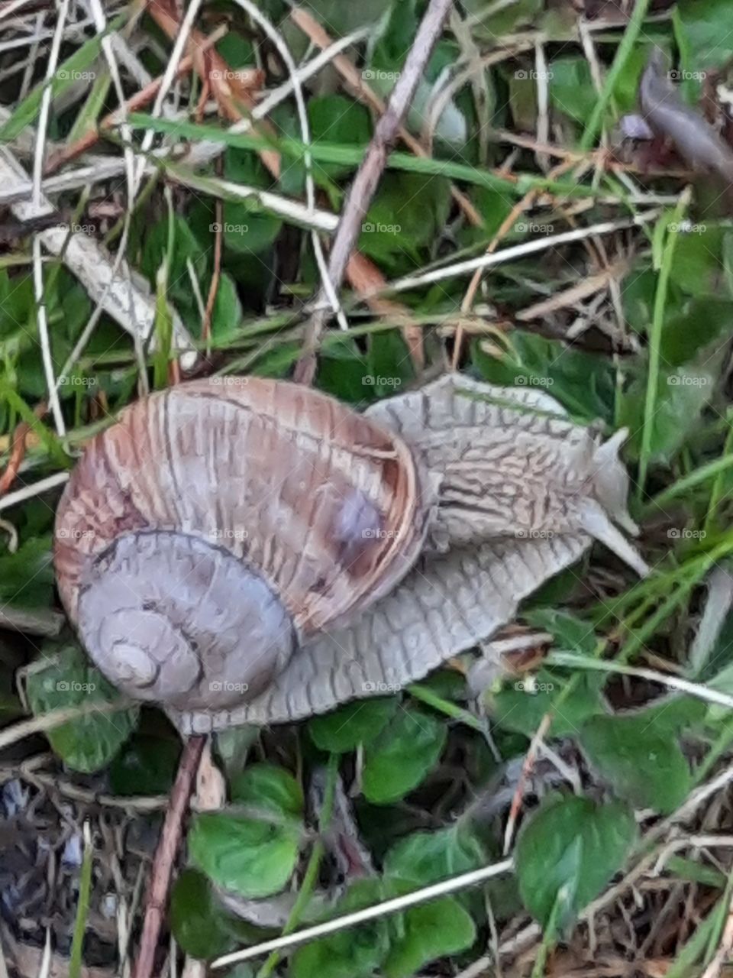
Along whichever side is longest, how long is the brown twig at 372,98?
0.029 metres
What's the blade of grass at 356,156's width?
0.002 metres
